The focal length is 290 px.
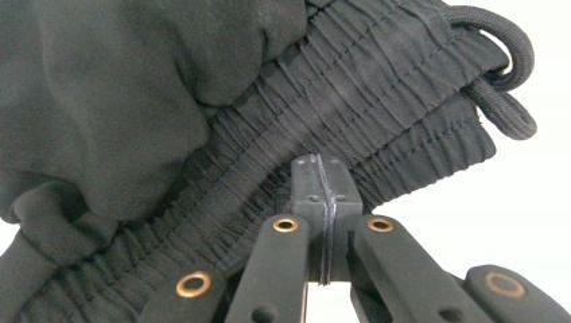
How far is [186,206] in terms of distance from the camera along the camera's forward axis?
132 millimetres

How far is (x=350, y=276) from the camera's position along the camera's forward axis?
84mm

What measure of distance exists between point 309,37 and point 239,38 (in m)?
0.025

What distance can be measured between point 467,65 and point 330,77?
4.4cm

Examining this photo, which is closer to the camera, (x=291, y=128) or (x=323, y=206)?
(x=323, y=206)

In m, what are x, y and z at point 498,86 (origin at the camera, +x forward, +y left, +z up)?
(0.099, -0.074, 0.025)

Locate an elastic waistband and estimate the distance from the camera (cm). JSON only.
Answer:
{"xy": [376, 106], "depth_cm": 10.1}

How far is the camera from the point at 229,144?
122mm

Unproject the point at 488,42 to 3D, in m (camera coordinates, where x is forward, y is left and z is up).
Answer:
(0.096, -0.068, 0.039)

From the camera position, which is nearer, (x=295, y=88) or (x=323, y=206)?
(x=323, y=206)

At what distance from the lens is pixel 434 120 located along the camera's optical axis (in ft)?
0.336

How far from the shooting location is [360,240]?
0.231ft

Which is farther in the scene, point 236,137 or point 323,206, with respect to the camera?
point 236,137

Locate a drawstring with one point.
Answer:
(513, 66)

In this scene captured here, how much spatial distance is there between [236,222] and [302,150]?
0.045 m

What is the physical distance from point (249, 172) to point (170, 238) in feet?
0.163

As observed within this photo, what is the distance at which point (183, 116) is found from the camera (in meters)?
0.107

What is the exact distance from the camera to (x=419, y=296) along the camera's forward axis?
5.0 centimetres

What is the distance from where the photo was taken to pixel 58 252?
10.6cm
